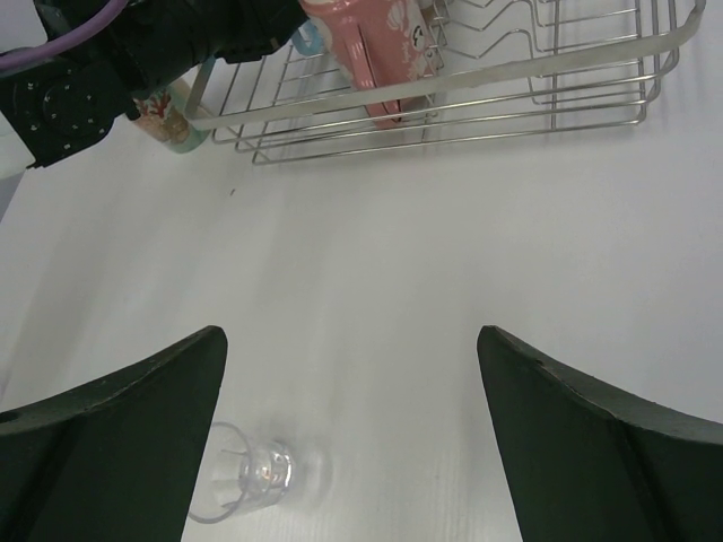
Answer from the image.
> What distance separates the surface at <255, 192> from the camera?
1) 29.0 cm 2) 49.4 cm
2
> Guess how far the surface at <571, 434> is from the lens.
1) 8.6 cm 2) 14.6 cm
1
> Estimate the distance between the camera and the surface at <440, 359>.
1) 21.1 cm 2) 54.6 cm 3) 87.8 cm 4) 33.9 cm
4
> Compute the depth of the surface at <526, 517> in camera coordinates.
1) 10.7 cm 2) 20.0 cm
1
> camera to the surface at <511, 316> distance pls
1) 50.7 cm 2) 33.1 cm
2
